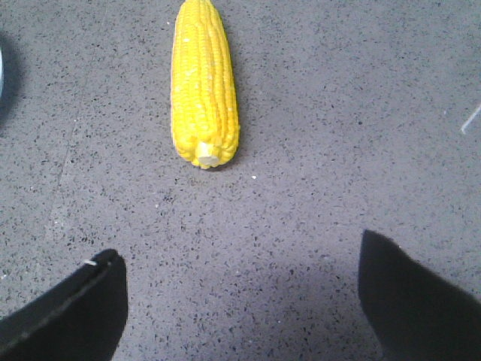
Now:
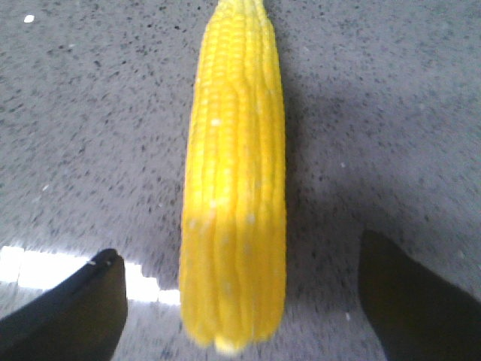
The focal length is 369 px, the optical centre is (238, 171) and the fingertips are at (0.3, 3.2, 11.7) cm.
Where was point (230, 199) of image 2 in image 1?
[196, 69]
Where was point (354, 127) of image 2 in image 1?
[277, 65]
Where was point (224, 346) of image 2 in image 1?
[201, 149]
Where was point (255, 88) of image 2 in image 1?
[207, 25]
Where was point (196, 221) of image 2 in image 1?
[178, 86]
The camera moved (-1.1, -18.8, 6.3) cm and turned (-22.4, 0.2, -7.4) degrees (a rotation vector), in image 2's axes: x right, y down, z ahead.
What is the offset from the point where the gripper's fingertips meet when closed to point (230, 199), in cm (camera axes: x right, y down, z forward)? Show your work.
Same point in image 1: (196, 69)
Lens distortion: small
Without the rotation = (196, 69) rotated by (22.4, -0.2, 7.4) degrees = (212, -122)
Parallax in y = -122 - 199 = -321 px
Pixels from centre = -122 - 171 = -293 px
Depth = (focal length × move down - pixels from centre × move ahead) / parallax = (369 × (-18.8) - (-293) × 6.3) / (-321) = (-6937.2 - (-1845.9)) / (-321) = -5091.3 / (-321) = 15.9 cm
Right of the camera = (x - centre x) × depth / focal length = (230 - 238) × 15.9 / 369 = -0.3 cm
Down from the camera = (y - centre y) × depth / focal length = (199 - 171) × 15.9 / 369 = 1.2 cm
Offset = (right, down, depth) - fingertips = (-0.3, 1.2, 15.9) - (0.3, 3.2, 11.7) = (-0.6, -2.0, 4.2) cm
Between the fingers? no
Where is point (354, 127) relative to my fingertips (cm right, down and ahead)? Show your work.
Same point in image 1: (277, 65)
Lens distortion: small
Without the rotation = (277, 65) rotated by (22.4, -0.2, 7.4) degrees = (311, -113)
Parallax in y = -113 - 127 = -240 px
Pixels from centre = -113 - 171 = -284 px
Depth = (focal length × move down - pixels from centre × move ahead) / parallax = (369 × (-18.8) - (-284) × 6.3) / (-240) = (-6937.2 - (-1789.2)) / (-240) = -5148 / (-240) = 21.4 cm
Right of the camera = (x - centre x) × depth / focal length = (354 - 238) × 21.4 / 369 = 6.7 cm
Down from the camera = (y - centre y) × depth / focal length = (127 - 171) × 21.4 / 369 = -2.6 cm
Offset = (right, down, depth) - fingertips = (6.7, -2.6, 21.4) - (0.3, 3.2, 11.7) = (6.4, -5.8, 9.7) cm
Between the fingers? no
